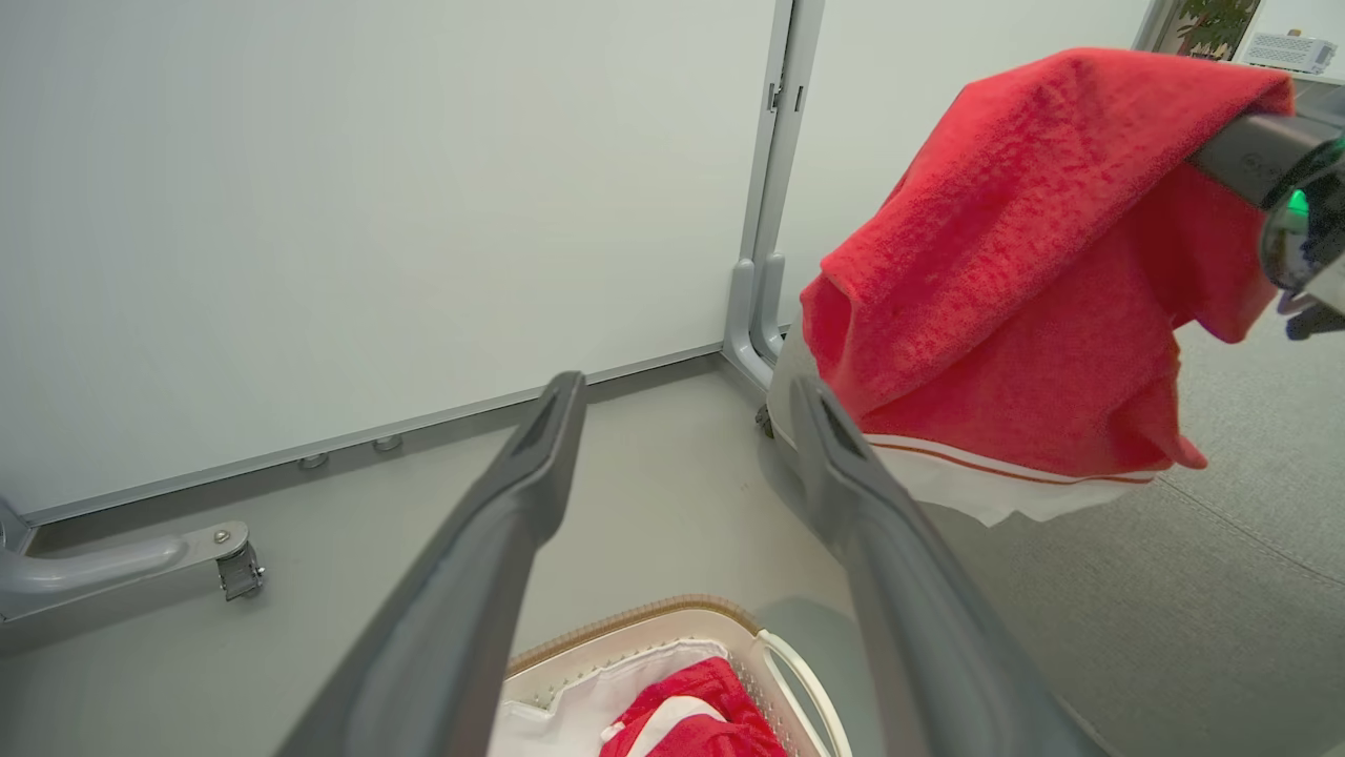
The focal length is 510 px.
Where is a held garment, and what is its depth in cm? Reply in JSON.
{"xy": [1030, 283], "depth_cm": 19.7}
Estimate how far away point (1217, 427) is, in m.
0.37
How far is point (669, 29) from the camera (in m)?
0.60
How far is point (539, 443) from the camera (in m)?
0.08
